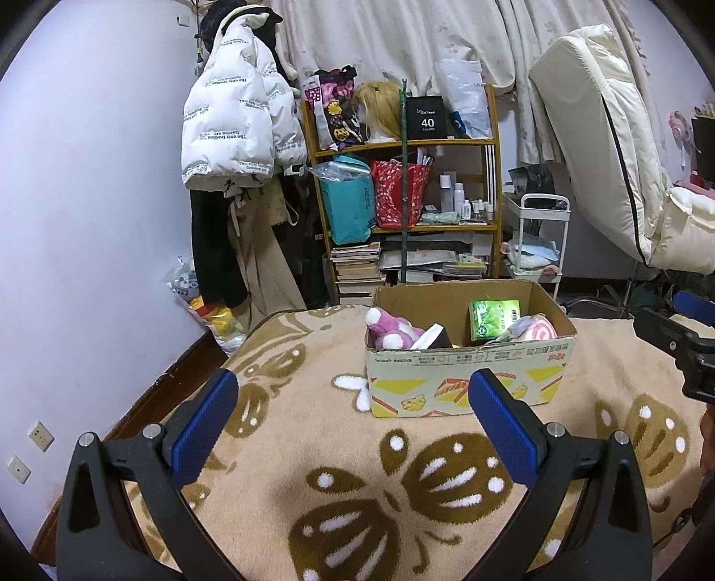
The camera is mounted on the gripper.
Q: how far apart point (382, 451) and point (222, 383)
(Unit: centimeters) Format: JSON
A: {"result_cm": 24}
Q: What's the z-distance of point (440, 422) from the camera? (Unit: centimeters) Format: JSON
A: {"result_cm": 29}
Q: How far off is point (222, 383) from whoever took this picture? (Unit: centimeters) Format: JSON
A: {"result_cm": 9}
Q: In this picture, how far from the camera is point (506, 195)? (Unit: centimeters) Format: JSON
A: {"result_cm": 90}
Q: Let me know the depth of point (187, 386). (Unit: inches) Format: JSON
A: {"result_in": 41}
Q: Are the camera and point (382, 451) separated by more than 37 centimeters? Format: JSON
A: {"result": false}
